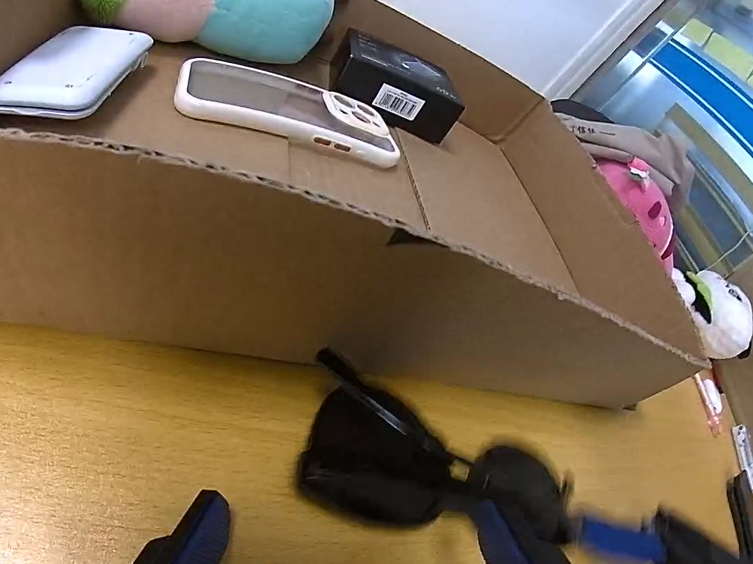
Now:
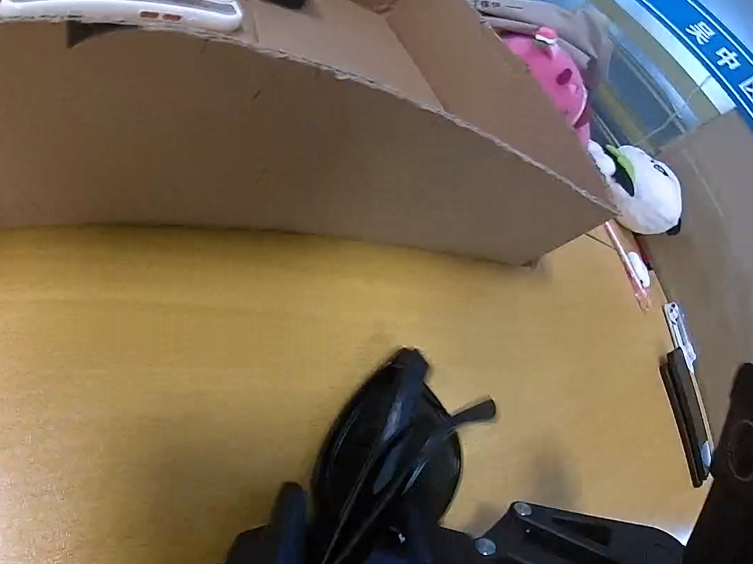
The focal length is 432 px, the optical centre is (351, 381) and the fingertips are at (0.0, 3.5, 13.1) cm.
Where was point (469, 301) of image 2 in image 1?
[584, 444]
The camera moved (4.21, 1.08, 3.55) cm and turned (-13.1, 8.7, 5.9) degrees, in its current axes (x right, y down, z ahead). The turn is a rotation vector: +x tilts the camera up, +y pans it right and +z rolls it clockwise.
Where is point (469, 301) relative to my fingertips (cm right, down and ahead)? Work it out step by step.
In image 1: (584, 444)
Lens distortion: too large to triangulate
Depth ≈ 20.9 cm
Right of the camera ≈ 6.0 cm
Down from the camera ≈ -4.1 cm
Offset = (right, down, depth) − fingertips = (6.0, -4.1, 20.9) − (0.0, 3.5, 13.1) = (6.0, -7.6, 7.8) cm
Between the fingers? no
